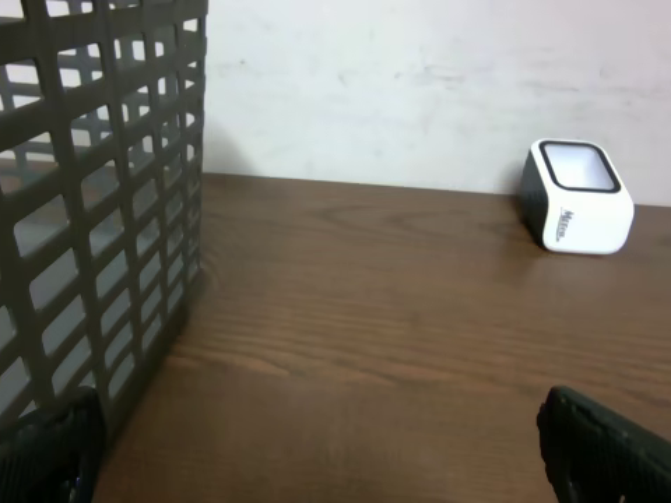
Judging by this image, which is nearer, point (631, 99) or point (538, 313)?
point (538, 313)

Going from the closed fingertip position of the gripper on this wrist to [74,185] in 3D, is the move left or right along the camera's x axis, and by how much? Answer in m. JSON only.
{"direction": "left", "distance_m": 0.097}

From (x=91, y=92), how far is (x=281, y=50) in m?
0.41

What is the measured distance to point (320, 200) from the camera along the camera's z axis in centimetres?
57.6

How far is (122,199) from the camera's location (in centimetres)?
21.1

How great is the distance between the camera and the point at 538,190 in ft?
1.65

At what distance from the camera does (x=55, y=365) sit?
0.18 meters

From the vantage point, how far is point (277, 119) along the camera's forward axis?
581 millimetres

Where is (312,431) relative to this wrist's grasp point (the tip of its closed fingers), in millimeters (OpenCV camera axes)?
(-10, 80, 192)

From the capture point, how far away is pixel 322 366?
0.33 m

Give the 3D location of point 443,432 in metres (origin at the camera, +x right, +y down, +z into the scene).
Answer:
(0.069, 0.116, 0.293)

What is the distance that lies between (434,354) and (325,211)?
0.821ft

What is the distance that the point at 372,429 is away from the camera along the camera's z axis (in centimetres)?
29.1

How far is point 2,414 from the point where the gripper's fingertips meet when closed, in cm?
13.0

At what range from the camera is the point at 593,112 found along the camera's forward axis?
0.56 meters

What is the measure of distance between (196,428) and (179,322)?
0.298 feet

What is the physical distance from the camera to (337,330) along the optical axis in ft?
1.21

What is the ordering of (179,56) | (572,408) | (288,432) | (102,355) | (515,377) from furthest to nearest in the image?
(515,377) > (288,432) > (179,56) > (102,355) > (572,408)

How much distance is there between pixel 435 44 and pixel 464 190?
193 millimetres

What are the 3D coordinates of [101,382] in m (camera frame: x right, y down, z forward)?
(-0.120, 0.067, 0.225)

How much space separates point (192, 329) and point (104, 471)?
12.5 centimetres

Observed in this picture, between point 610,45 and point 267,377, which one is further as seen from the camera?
point 610,45

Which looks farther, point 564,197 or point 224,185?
point 224,185

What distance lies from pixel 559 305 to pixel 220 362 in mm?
301

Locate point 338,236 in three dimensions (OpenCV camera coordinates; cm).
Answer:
(0.3, -1.6, 49.8)

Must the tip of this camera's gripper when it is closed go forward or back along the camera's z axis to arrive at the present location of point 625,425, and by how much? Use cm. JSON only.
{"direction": "back", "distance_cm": 1.9}

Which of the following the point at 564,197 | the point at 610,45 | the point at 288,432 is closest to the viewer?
the point at 288,432
